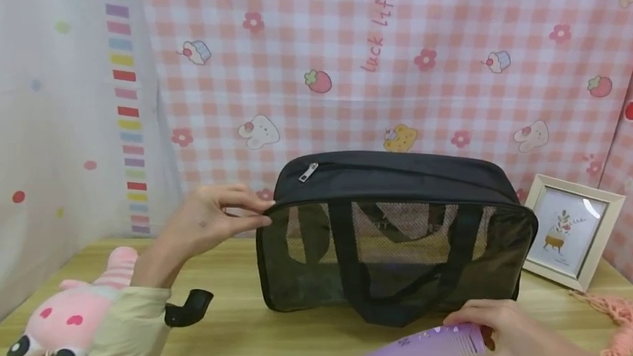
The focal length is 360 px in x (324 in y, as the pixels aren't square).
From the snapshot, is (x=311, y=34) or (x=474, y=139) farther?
(x=474, y=139)

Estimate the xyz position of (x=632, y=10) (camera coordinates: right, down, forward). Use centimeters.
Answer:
(52.0, -30.9, 52.9)

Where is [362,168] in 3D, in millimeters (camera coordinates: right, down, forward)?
(60, -14, 475)

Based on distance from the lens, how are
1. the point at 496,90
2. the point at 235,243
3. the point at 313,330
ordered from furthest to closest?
the point at 235,243, the point at 496,90, the point at 313,330

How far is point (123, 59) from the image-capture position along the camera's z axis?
25.31 inches

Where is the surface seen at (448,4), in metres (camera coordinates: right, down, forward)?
(0.208, -0.307, 0.549)

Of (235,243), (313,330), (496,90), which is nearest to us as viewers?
(313,330)

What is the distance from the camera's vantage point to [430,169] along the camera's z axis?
461 mm

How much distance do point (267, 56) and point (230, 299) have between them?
434mm

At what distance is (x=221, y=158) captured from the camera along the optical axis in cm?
70.6

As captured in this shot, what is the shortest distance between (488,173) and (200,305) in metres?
0.401

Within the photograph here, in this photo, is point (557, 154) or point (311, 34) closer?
point (311, 34)

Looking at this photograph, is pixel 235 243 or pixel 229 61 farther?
pixel 235 243

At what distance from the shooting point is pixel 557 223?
0.599 metres

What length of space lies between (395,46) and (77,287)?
620 millimetres

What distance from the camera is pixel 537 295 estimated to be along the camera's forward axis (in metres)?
0.606

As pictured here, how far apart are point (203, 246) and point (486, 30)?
1.847 ft

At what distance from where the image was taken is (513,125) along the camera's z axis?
632 mm

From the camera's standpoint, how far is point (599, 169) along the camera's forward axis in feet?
2.163

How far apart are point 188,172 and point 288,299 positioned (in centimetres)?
33.3

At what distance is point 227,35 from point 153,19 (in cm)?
11.1

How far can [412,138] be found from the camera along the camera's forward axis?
0.673 meters

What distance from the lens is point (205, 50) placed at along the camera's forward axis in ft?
2.027
